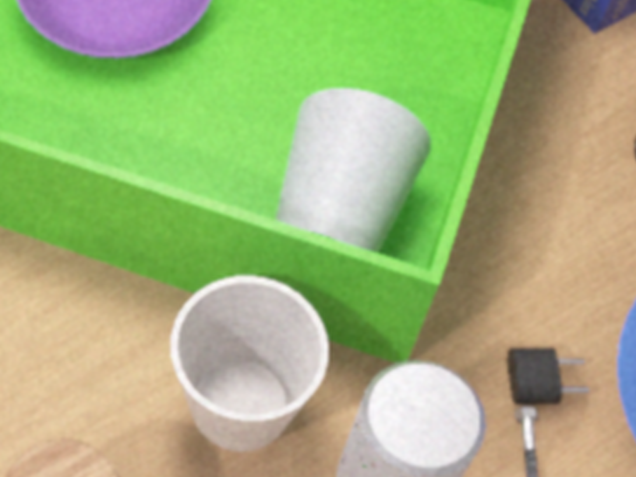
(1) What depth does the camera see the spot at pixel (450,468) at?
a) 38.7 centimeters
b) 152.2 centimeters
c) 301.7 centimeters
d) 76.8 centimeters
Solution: d) 76.8 centimeters
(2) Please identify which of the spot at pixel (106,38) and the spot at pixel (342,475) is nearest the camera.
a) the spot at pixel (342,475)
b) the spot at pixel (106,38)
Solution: a) the spot at pixel (342,475)
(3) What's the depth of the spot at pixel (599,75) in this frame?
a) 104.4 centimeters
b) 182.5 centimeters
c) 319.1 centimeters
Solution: a) 104.4 centimeters
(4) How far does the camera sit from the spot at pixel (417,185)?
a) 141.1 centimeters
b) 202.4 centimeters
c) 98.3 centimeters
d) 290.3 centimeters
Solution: c) 98.3 centimeters
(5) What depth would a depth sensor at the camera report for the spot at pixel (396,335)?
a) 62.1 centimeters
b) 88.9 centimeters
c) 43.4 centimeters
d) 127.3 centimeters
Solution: b) 88.9 centimeters
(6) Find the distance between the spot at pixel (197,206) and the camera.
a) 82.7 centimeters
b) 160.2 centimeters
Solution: a) 82.7 centimeters
